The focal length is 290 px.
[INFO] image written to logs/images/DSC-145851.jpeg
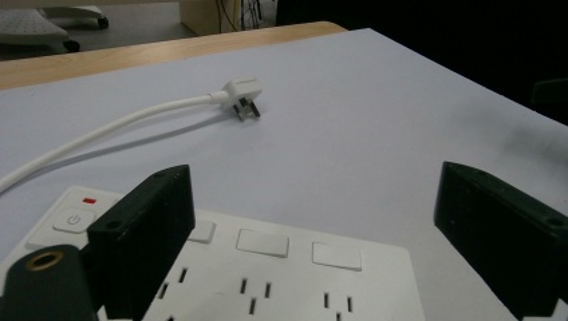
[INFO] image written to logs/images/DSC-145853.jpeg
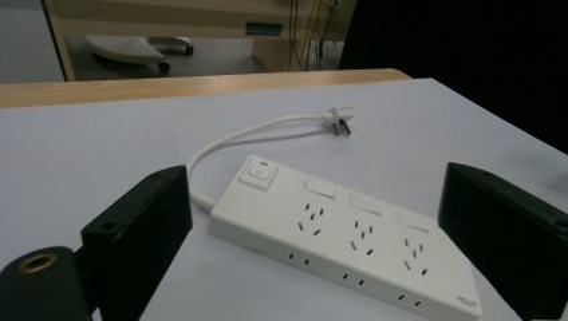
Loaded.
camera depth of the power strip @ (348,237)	234 mm
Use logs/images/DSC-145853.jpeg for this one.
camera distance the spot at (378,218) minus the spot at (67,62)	-873 mm
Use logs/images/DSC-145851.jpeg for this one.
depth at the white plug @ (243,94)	268 mm
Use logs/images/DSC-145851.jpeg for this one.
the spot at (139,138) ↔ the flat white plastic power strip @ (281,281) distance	173 mm
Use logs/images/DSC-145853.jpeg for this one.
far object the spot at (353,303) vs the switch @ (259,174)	the switch @ (259,174)
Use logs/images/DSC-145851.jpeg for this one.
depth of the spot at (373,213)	232 mm
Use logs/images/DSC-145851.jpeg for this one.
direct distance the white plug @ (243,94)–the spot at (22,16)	1660 mm
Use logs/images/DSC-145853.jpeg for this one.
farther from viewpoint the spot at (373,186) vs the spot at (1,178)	the spot at (373,186)
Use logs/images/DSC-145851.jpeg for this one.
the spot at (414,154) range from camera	300 mm
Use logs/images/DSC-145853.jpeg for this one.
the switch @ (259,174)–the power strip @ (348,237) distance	95 mm
